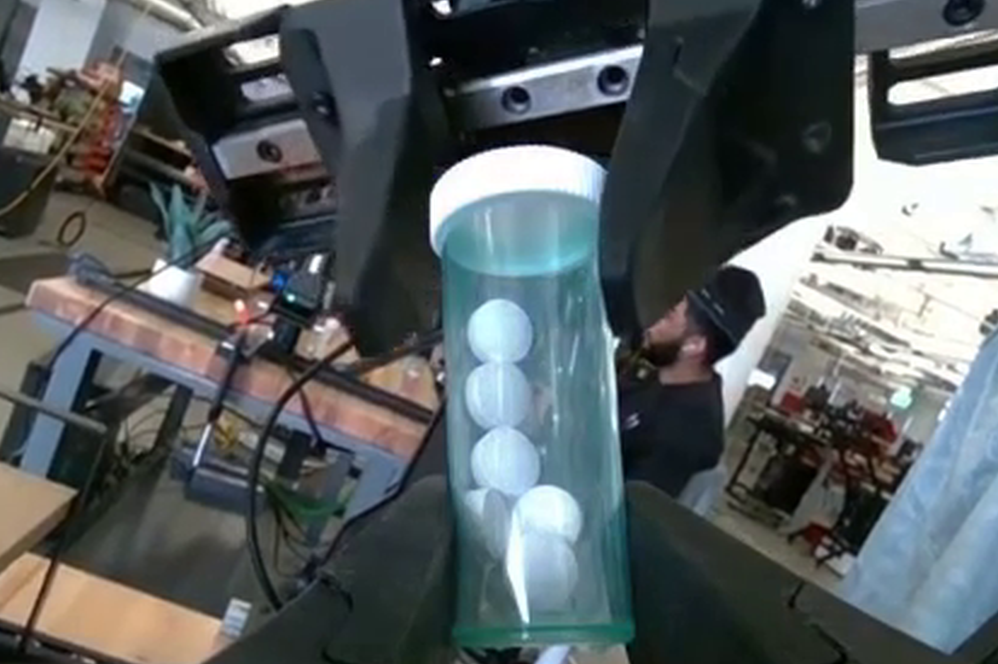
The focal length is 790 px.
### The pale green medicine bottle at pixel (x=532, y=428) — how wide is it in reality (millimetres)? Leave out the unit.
22

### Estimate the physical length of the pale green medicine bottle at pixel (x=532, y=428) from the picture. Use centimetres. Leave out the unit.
6.4

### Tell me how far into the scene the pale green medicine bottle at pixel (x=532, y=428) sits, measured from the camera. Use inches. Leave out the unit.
3.9

